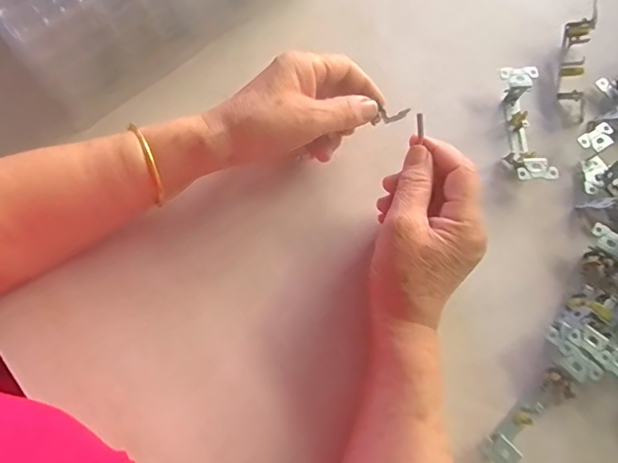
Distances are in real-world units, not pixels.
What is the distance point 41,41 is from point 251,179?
7.70 inches

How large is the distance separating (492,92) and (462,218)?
18.4 centimetres

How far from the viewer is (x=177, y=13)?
1.363 ft

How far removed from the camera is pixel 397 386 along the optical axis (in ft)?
1.091

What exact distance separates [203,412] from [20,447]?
15.6 centimetres

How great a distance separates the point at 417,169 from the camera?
358 millimetres

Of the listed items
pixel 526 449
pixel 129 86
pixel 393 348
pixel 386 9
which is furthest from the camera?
pixel 386 9

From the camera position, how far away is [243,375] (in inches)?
15.19

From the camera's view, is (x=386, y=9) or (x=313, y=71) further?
(x=386, y=9)

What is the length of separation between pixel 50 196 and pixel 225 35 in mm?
238

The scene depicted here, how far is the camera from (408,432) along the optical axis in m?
0.326

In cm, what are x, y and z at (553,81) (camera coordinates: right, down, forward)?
(22.4, -13.9, 45.4)

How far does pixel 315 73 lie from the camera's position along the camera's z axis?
36.0 cm

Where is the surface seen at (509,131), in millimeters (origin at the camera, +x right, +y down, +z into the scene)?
(182, -92, 450)

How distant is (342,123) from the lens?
1.198 feet

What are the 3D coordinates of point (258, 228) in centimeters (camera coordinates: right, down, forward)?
(-4.4, -0.3, 41.6)

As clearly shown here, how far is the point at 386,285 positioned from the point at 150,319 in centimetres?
19.6

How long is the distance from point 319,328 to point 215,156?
0.515 feet

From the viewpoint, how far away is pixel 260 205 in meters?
0.421

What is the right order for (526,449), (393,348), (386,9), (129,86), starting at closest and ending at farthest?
1. (393,348)
2. (526,449)
3. (129,86)
4. (386,9)

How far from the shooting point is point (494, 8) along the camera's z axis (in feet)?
1.602

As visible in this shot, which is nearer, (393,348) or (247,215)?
(393,348)
